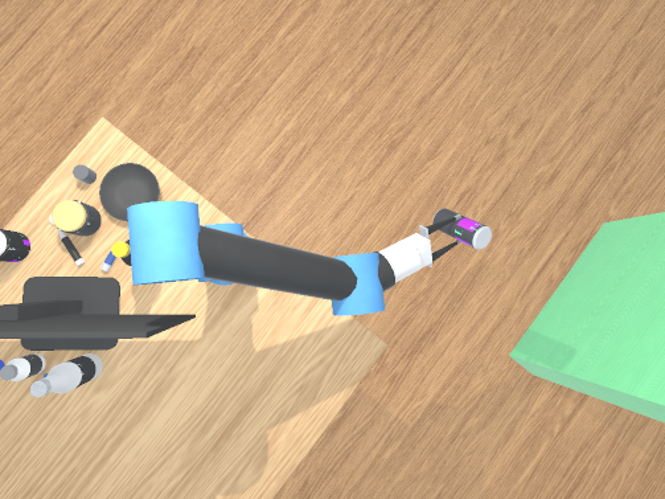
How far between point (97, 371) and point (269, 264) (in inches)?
21.86

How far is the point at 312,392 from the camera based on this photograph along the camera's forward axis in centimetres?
112.0

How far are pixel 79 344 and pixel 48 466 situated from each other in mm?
282

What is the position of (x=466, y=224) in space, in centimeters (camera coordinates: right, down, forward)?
(28.7, -5.5, 102.4)

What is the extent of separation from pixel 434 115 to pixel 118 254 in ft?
5.303

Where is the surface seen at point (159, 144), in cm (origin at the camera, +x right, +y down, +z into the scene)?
(-74.1, -44.7, 195.2)

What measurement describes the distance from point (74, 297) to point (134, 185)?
29.5cm

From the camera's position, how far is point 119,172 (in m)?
1.087

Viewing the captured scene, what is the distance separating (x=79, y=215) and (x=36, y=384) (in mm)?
360

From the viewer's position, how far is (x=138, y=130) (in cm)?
194.6

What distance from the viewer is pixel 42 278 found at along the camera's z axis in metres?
1.058

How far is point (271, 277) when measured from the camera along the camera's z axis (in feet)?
2.621

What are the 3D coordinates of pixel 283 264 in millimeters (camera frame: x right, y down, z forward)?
(-85, 25, 807)

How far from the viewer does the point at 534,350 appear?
191.5 cm

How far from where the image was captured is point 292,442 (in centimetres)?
110.7

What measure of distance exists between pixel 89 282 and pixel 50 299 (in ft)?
0.310

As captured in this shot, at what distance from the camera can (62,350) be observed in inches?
41.49

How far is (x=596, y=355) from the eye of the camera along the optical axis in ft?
5.208
